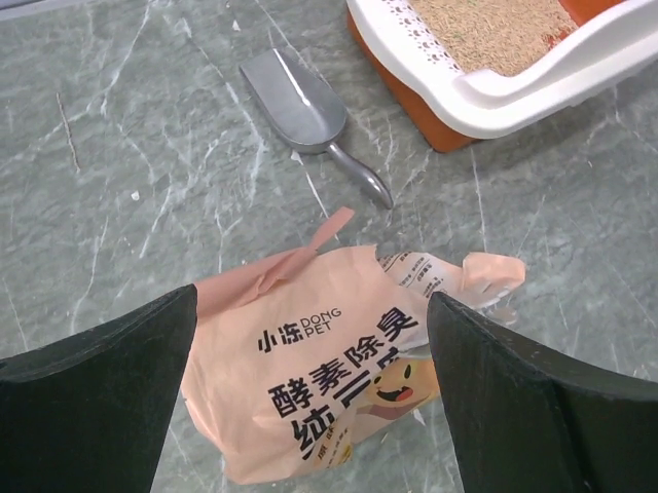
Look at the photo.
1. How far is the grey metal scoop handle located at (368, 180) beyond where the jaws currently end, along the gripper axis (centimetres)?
About 23.1 cm
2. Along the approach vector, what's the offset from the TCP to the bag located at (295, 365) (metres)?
About 0.020 m
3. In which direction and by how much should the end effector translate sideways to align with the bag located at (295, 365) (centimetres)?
Left: 1.4 cm
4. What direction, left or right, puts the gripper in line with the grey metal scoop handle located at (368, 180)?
Right
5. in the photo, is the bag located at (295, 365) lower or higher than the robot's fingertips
Lower
